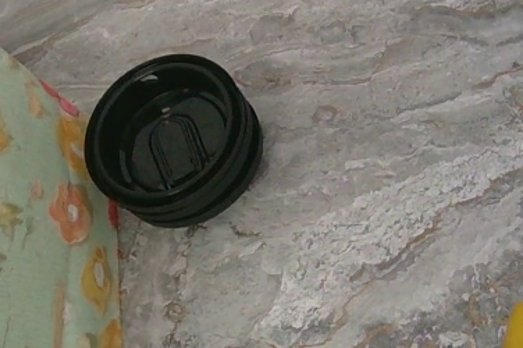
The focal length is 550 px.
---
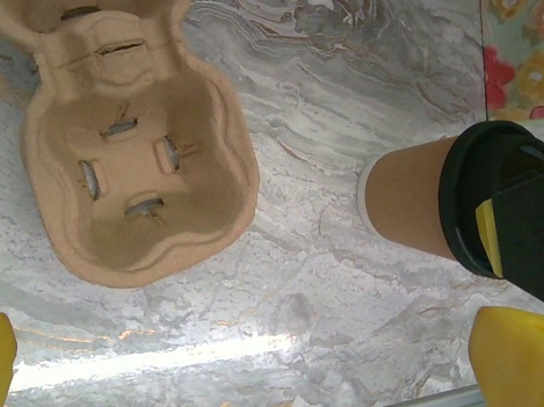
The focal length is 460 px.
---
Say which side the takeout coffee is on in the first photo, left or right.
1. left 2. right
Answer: 1
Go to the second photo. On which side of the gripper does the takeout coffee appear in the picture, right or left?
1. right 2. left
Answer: 1
